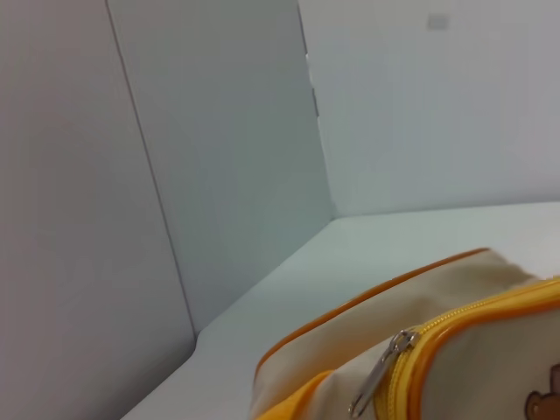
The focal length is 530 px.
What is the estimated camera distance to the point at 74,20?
17.92 inches

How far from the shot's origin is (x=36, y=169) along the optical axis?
0.415 meters

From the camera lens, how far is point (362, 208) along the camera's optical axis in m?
0.886

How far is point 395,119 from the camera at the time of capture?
32.21 inches

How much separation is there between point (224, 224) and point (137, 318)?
16.9cm

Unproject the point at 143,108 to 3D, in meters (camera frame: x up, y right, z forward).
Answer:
(0.102, -0.128, 0.521)

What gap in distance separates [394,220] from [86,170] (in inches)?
19.59

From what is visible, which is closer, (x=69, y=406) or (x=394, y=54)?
(x=69, y=406)

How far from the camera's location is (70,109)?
44.6 cm

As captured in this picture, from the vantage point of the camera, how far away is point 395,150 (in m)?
0.833

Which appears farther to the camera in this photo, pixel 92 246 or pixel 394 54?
pixel 394 54

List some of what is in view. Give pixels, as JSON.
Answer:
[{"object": "zipper", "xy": [402, 341]}]

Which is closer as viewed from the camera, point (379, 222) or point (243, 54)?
point (243, 54)

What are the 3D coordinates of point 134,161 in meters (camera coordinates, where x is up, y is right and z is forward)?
(0.048, -0.132, 0.506)

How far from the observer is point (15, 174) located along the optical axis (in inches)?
15.72

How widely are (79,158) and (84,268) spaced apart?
0.092 metres

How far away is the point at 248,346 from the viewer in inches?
20.65

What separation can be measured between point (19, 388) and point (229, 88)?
40.5 centimetres
